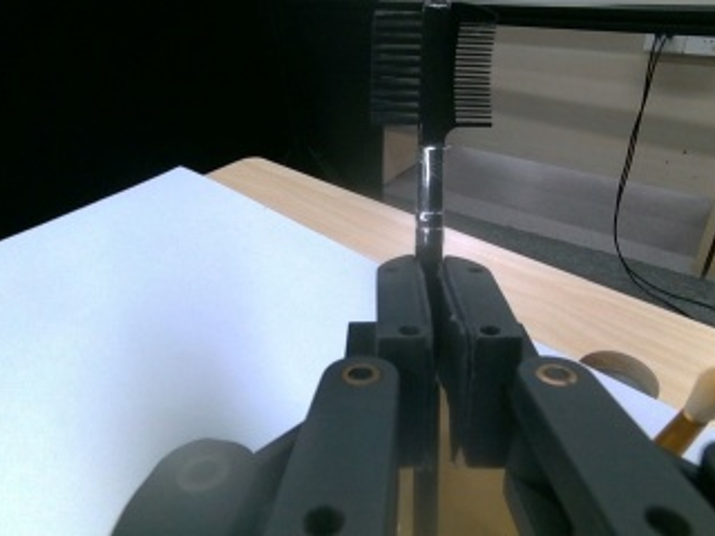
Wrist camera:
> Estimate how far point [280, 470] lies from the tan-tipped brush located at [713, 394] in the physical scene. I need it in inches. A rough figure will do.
4 in
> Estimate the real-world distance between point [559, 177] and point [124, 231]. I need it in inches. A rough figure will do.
51 in
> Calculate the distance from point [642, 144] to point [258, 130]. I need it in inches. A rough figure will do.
38 in
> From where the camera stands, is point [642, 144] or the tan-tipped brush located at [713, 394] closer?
the tan-tipped brush located at [713, 394]
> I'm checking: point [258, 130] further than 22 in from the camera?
yes
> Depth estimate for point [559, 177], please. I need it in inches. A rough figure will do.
56 in
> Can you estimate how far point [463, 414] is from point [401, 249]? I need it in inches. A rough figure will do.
15 in
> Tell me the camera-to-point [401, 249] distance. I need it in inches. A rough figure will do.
18 in
